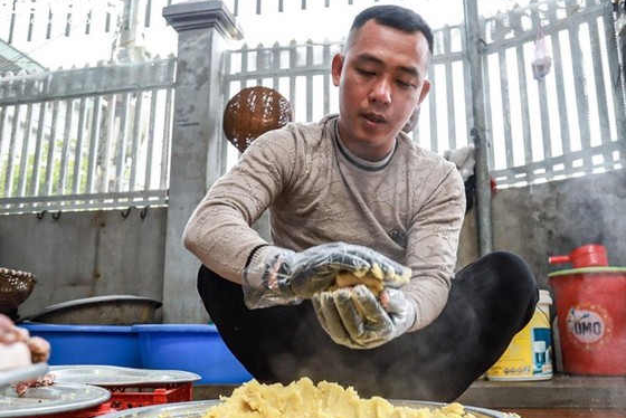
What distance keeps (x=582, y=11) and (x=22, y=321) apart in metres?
4.10

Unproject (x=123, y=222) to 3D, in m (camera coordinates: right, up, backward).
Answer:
(-1.51, -0.11, -4.44)

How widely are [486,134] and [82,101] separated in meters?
3.39

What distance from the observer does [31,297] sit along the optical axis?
174 inches

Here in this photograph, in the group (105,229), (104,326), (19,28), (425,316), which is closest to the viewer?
(425,316)

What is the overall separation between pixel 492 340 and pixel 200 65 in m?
3.53

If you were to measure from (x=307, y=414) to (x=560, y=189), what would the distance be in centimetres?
307

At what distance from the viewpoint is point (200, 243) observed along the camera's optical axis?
1.36 meters

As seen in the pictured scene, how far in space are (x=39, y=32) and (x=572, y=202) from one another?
202 inches

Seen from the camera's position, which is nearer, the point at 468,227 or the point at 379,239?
the point at 379,239

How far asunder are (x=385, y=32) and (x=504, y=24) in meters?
2.86

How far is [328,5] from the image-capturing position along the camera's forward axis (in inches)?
191

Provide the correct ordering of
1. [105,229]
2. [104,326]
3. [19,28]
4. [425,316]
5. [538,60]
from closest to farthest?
[425,316] < [104,326] < [538,60] < [105,229] < [19,28]

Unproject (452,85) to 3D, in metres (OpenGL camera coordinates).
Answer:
(1.07, 0.95, -4.23)

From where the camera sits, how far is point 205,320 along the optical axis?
13.4ft

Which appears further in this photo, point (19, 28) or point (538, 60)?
point (19, 28)

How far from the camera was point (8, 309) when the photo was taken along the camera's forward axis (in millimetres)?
3495

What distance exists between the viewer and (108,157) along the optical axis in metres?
4.67

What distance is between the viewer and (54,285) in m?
4.43

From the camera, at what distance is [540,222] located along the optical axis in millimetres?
3671

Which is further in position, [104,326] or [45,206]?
[45,206]

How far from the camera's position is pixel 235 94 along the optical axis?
4466 mm

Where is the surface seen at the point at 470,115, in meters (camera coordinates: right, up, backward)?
(1.17, 0.70, -4.12)
